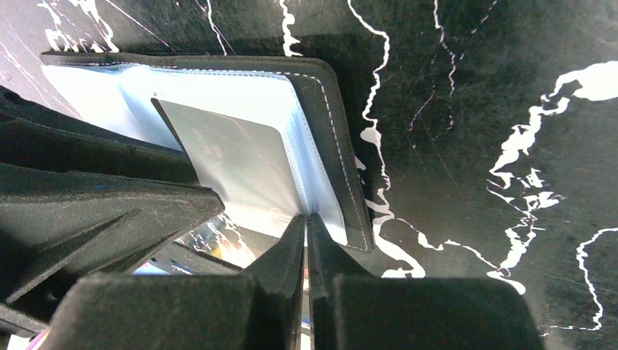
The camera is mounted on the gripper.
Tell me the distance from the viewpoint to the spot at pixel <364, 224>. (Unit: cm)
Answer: Approx. 13.2 cm.
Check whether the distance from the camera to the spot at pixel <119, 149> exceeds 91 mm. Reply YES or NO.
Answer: YES.
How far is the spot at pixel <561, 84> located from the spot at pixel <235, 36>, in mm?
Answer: Approx. 86 mm.
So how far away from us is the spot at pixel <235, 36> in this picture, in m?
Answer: Approx. 0.096 m.
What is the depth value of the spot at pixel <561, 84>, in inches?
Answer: Approx. 2.7 in.
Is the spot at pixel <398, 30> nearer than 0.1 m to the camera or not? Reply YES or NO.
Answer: YES.
